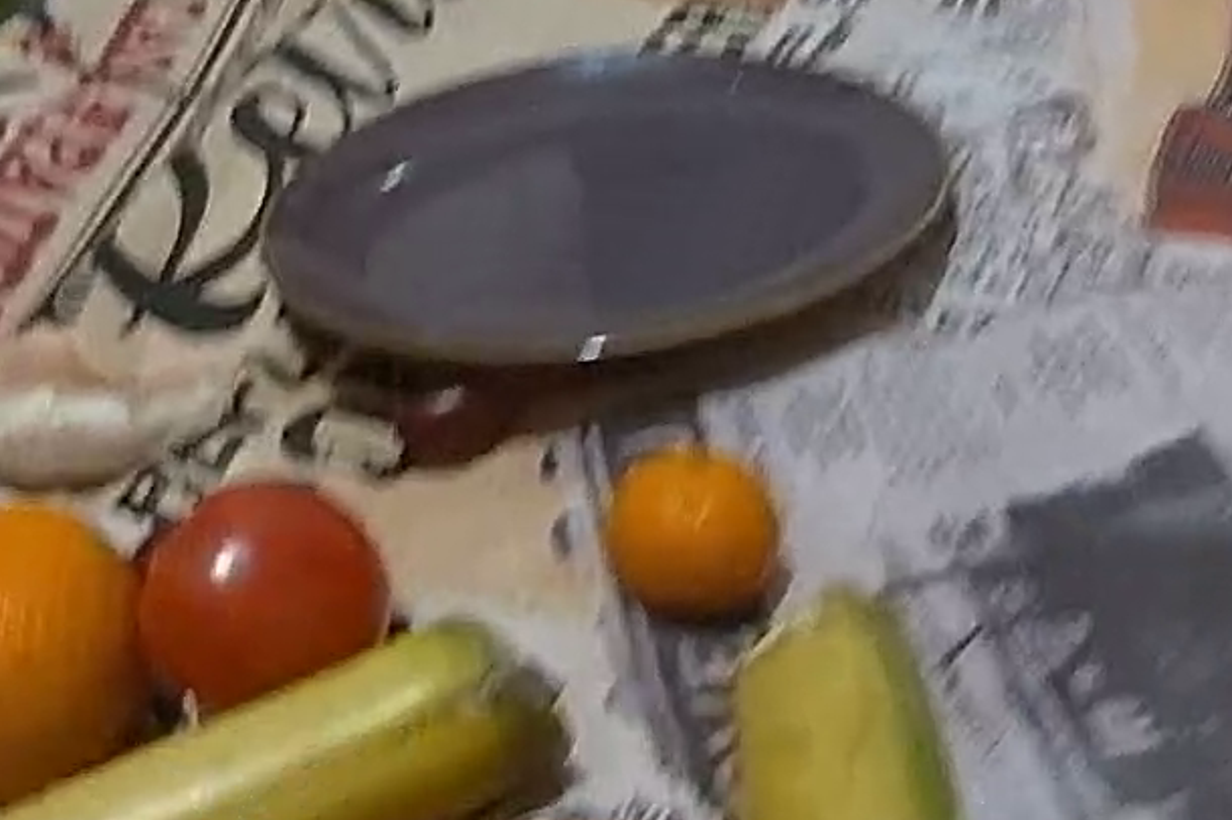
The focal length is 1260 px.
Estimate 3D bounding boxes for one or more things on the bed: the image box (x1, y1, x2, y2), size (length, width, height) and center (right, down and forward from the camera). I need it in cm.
1. orange fruit: [604, 446, 780, 620]; [3.1, 2.3, 2.4]; [1.5, 2.6, 23.7] cm

